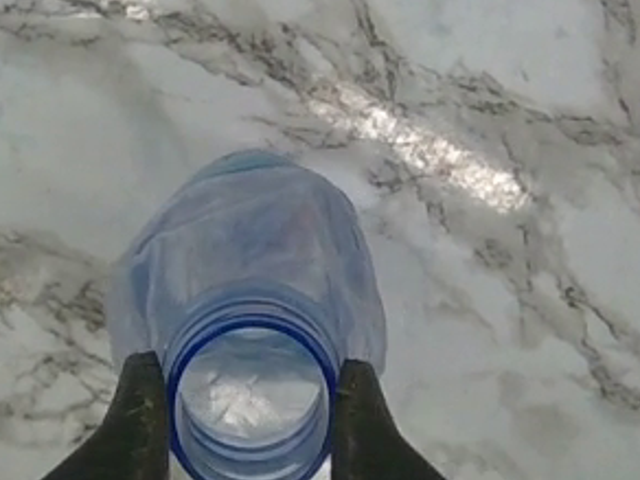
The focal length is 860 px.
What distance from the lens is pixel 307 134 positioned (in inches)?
13.50

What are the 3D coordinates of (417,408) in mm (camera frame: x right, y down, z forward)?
(41, 71, 360)

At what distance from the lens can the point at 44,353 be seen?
1.145 feet

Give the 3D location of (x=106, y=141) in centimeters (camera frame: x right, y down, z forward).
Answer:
(-8.4, -3.9, 33.9)

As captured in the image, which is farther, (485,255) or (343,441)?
(485,255)

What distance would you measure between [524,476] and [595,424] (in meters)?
0.04

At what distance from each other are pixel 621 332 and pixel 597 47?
0.384 ft

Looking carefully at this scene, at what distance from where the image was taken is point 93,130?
33.8 centimetres

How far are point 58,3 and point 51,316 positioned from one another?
12.4 centimetres

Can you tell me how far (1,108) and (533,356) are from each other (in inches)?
9.35

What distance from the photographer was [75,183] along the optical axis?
0.34 m

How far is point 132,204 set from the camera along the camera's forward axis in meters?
0.34

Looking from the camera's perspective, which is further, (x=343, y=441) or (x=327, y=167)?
(x=327, y=167)

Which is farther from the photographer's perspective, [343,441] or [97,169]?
[97,169]

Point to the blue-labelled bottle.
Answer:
[248,250]

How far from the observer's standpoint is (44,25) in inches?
13.06

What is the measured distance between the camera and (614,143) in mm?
350

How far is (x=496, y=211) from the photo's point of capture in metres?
0.35
